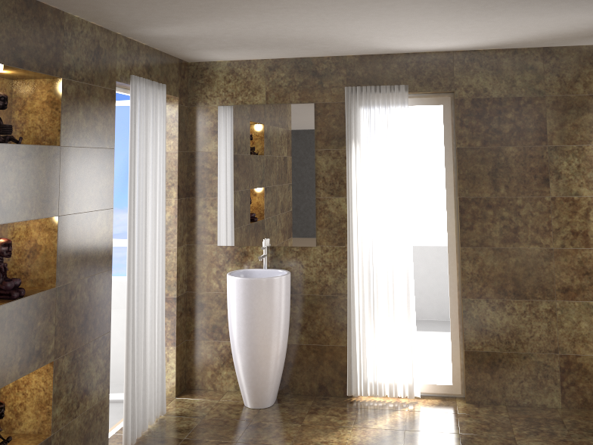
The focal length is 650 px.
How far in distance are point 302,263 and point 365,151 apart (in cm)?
96

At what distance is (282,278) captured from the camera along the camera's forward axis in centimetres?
475

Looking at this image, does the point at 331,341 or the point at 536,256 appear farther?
the point at 331,341

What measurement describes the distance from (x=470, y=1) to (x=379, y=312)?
97.6 inches

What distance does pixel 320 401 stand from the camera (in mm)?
4990

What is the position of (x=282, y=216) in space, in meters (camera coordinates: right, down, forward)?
(-0.10, -0.05, 5.04)

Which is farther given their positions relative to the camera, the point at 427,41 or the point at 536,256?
the point at 536,256

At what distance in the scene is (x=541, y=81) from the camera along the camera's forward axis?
4.56 metres

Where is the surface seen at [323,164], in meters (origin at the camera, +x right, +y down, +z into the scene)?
(0.20, -0.43, 4.95)

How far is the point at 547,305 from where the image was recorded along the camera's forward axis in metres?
4.71

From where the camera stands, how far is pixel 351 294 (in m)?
4.95

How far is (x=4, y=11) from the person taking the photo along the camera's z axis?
2887mm

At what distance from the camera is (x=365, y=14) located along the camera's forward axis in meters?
3.48

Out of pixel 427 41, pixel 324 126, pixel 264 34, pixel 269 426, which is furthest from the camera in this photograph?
pixel 324 126

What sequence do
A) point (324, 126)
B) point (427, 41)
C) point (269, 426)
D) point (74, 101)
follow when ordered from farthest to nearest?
point (324, 126)
point (269, 426)
point (427, 41)
point (74, 101)

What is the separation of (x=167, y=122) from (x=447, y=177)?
2152mm

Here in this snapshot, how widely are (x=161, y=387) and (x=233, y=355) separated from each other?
0.52 m

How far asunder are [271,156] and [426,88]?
127cm

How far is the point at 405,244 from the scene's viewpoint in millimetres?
4832

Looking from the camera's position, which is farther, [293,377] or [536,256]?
[293,377]

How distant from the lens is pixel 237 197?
510 cm

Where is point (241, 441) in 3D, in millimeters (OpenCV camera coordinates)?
(-330, 1303, 4340)

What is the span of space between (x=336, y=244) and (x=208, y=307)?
1103 mm
